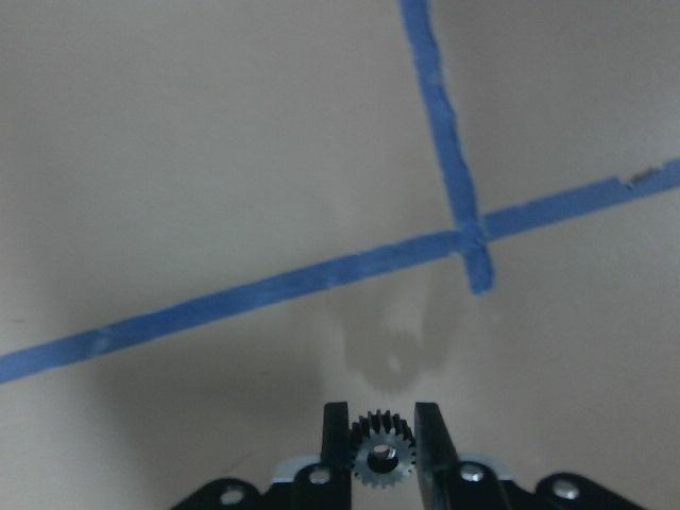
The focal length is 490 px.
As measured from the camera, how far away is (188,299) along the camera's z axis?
176 mm

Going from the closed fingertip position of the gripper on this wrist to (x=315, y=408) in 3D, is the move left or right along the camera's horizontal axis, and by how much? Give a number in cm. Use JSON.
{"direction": "left", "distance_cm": 2.3}

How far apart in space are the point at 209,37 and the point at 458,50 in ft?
0.264

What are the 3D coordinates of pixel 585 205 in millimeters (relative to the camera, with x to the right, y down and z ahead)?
(85, -18, 173)

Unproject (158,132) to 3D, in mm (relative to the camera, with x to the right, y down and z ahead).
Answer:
(-61, -42, 164)

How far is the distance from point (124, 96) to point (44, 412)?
0.121m

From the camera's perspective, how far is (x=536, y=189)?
0.172 meters

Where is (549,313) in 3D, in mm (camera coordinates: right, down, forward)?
(76, 21, 181)

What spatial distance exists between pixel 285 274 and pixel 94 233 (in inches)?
2.65

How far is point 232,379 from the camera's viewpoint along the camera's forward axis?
18.3 cm

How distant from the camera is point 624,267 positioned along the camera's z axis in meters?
0.178

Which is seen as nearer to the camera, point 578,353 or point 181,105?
point 181,105

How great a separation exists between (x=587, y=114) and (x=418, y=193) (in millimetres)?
63

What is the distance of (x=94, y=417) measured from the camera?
0.185 meters

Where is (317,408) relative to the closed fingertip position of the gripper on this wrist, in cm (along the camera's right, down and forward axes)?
(-2.2, 0.0, 2.6)

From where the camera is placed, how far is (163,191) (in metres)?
0.168

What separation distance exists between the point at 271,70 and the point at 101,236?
0.267 feet

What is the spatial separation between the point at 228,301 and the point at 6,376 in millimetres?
88

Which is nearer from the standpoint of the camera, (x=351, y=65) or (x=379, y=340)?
(x=351, y=65)

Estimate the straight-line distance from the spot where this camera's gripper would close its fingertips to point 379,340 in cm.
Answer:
3.4

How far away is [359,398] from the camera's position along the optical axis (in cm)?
18.6

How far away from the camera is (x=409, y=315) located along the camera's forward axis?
0.590 ft

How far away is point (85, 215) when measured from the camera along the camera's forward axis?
16.9 centimetres

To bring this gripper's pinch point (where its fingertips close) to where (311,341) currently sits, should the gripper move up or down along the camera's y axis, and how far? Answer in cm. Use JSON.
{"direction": "up", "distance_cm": 2.6}
